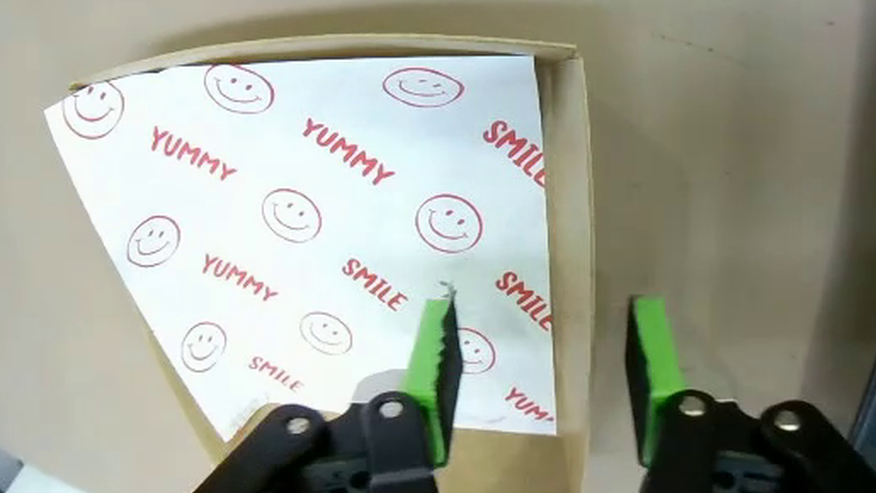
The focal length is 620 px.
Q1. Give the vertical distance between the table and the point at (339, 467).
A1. 8 centimeters

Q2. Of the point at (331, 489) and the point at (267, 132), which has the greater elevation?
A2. The point at (331, 489)

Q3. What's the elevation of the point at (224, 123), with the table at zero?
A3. 2 centimeters

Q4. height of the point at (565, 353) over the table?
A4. 0 centimeters

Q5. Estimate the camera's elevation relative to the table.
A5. 14 centimeters

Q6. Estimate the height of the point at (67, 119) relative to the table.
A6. 4 centimeters

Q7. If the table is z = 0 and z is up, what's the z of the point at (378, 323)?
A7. 0 centimeters

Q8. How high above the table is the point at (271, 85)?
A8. 2 centimeters

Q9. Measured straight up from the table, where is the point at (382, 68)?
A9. 2 centimeters

